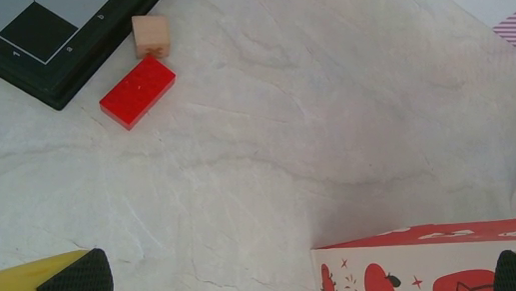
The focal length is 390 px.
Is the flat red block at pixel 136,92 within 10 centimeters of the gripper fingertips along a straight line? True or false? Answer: False
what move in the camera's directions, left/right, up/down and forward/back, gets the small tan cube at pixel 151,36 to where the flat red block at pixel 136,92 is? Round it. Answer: 1 centimeter left, 5 centimeters down, 1 centimeter back
